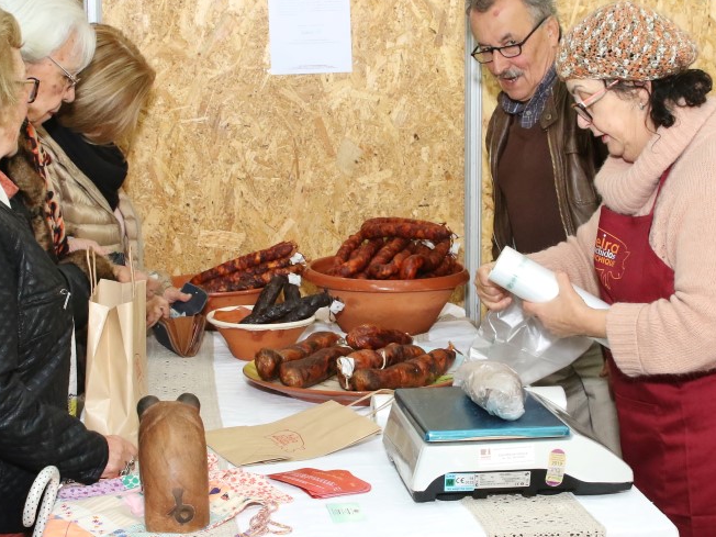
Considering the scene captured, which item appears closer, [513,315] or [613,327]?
[613,327]

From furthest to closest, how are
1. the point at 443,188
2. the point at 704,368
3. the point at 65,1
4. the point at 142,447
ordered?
the point at 443,188
the point at 65,1
the point at 704,368
the point at 142,447

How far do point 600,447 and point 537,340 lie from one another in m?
0.87

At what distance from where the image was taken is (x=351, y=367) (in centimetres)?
259

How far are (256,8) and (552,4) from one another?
1202mm

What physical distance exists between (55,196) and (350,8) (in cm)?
176

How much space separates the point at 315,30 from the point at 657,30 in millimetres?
1947

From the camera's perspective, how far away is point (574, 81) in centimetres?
250

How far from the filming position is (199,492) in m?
1.78

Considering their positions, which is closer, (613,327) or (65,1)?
(613,327)

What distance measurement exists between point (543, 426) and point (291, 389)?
851 millimetres

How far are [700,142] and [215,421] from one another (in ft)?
4.50

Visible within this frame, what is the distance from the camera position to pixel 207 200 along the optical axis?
161 inches

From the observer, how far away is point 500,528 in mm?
1836

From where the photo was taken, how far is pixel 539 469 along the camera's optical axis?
194 centimetres

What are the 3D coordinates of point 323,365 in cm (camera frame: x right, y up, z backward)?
(-9, -26, -266)

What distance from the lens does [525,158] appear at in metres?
3.73

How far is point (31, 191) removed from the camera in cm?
261

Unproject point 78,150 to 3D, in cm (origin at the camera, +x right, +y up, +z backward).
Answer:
(-98, 41, -337)

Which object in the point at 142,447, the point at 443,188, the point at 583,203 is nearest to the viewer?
the point at 142,447

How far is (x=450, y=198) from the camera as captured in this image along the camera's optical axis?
4.23 meters

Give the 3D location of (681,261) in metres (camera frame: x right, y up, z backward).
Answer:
(0.74, 0.02, -2.25)

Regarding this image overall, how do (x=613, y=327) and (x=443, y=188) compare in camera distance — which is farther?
(x=443, y=188)
